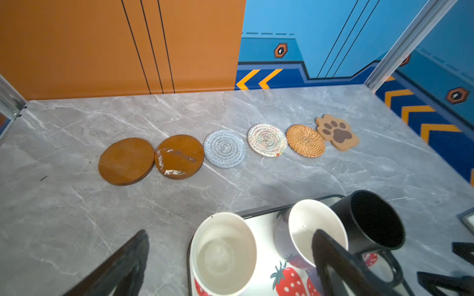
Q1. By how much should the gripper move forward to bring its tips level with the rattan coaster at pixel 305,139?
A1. 13.9 in

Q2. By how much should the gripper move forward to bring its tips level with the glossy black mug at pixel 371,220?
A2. 5.6 in

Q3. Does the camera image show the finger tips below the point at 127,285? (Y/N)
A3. N

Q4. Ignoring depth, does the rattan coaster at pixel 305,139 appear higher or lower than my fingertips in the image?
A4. higher

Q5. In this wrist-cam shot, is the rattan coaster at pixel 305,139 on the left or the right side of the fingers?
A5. right

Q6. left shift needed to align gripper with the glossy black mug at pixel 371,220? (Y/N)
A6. N

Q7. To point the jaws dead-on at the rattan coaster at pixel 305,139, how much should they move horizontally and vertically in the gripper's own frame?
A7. right 8.3 in and down 4.1 in

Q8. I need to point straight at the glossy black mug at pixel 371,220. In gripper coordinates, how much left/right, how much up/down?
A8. right 9.9 in and down 6.1 in

